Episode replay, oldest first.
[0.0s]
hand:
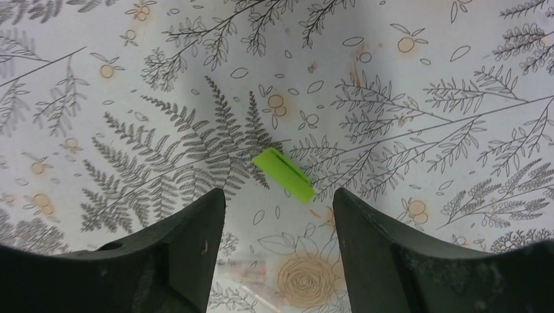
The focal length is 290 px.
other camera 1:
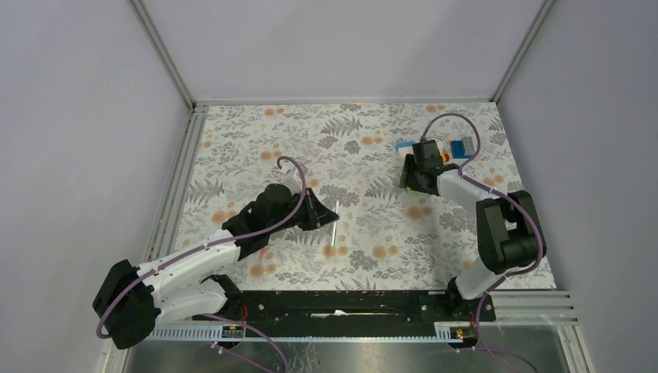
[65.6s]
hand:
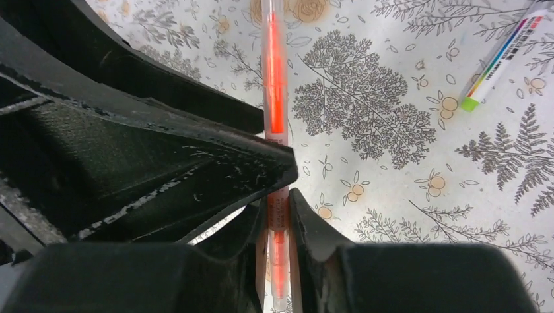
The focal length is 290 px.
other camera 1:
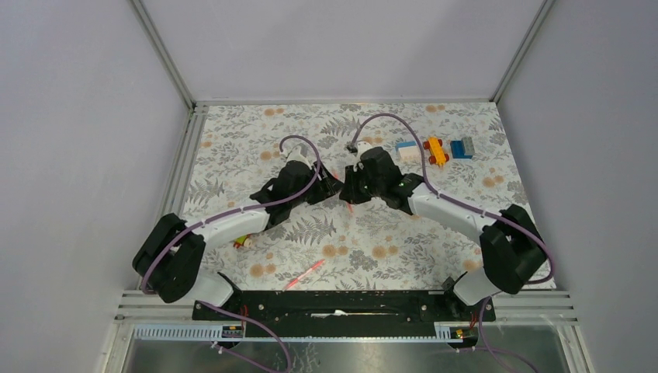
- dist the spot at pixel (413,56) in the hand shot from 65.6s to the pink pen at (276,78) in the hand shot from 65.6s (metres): 0.158
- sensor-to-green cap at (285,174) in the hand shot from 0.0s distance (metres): 0.170
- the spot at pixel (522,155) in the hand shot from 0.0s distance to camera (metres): 0.162
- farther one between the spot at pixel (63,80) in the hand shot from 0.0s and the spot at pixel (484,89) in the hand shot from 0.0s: spot at pixel (63,80) in the hand shot from 0.0s
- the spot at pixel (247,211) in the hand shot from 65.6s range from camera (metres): 0.108
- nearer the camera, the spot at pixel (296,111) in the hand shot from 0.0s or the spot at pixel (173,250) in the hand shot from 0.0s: spot at pixel (173,250) in the hand shot from 0.0s
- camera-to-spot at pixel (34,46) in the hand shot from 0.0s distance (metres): 0.177
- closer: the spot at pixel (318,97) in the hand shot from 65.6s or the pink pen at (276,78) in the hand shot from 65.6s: pink pen at (276,78) in the hand shot from 65.6s
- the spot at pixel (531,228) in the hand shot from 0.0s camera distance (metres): 0.172
